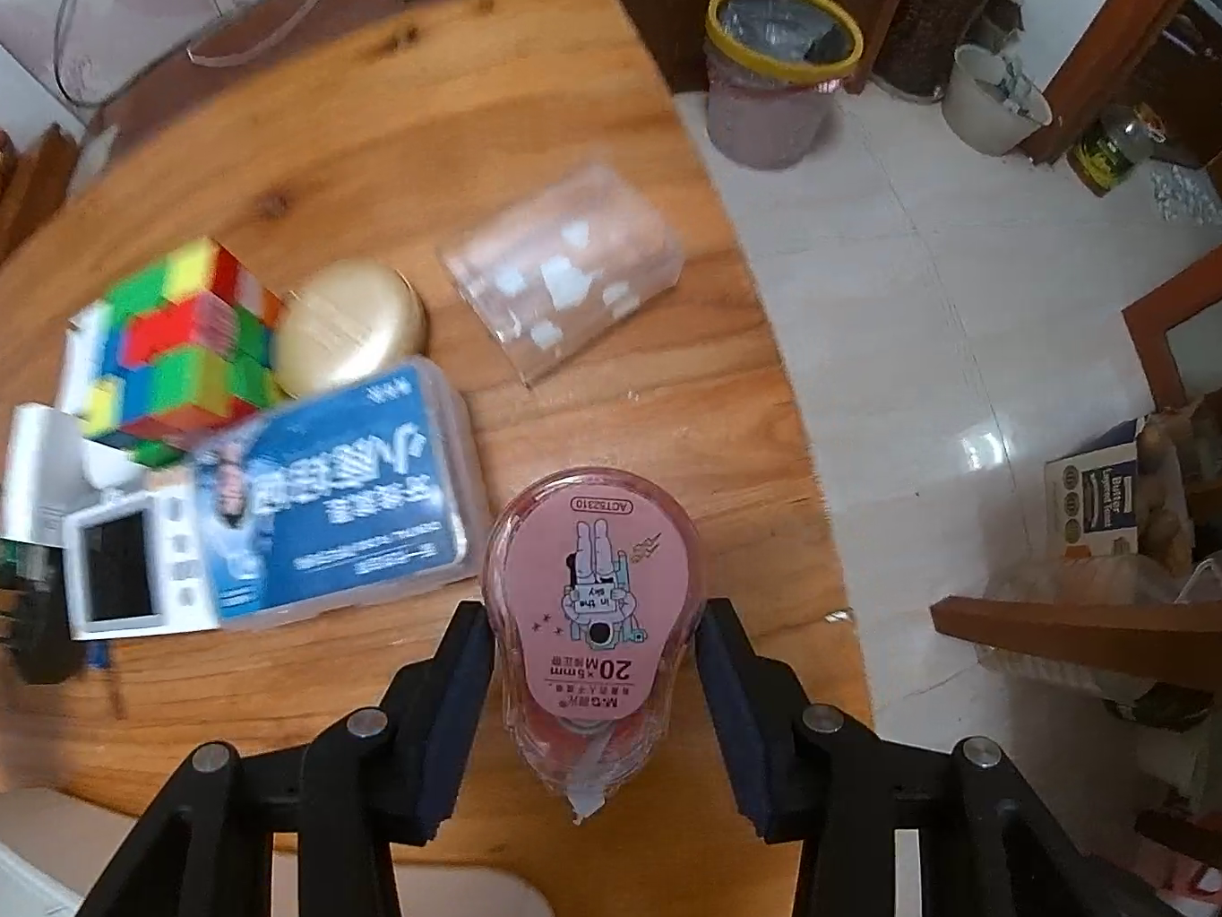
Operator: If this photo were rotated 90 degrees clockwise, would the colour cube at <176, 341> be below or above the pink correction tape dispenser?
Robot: Above.
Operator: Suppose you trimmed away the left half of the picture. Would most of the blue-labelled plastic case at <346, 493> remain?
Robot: No.
